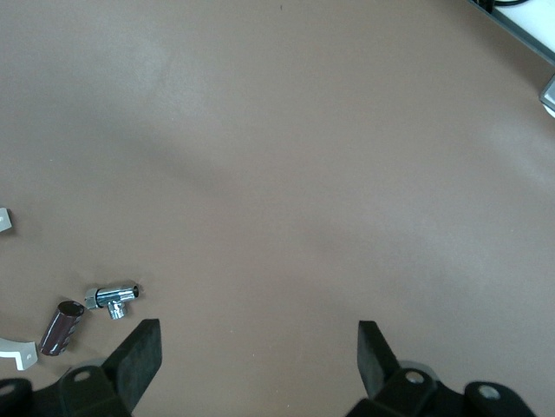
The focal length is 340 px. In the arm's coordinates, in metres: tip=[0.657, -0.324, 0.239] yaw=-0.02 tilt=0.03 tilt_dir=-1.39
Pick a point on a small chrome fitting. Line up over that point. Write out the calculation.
Small chrome fitting: at (114, 297)
Going straight down, the gripper lands at: (270, 239)
Error right in the image ≈ -0.187 m
Error up in the image ≈ -0.065 m
Image right, in the arm's axes = (cos(yaw), sin(yaw)) = (cos(-0.02), sin(-0.02)) = (1.000, -0.020)
Image up, in the arm's axes = (-sin(yaw), cos(yaw)) = (0.020, 1.000)
Move = error right * image right + error up * image up = -0.187 * (1.000, -0.020) + (-0.065) * (0.020, 1.000) = (-0.188, -0.061) m
Target = tip + move = (0.657, -0.324) + (-0.188, -0.061) = (0.469, -0.385) m
Distance to move = sqrt((-0.188)^2 + (-0.061)^2) = 0.198 m
Lined up before the move (within 0.02 m)? 0.198 >= 0.02, so no
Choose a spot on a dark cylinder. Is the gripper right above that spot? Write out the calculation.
Dark cylinder: at (66, 319)
Going straight down, the gripper lands at: (270, 239)
Error right in the image ≈ -0.245 m
Error up in the image ≈ -0.090 m
Image right, in the arm's axes = (cos(yaw), sin(yaw)) = (cos(-0.02), sin(-0.02)) = (1.000, -0.020)
Image up, in the arm's axes = (-sin(yaw), cos(yaw)) = (0.020, 1.000)
Move = error right * image right + error up * image up = -0.245 * (1.000, -0.020) + (-0.090) * (0.020, 1.000) = (-0.247, -0.085) m
Target = tip + move = (0.657, -0.324) + (-0.247, -0.085) = (0.410, -0.409) m
Distance to move = sqrt((-0.247)^2 + (-0.085)^2) = 0.261 m
Lined up (within 0.02 m)? 0.261 >= 0.02, so no
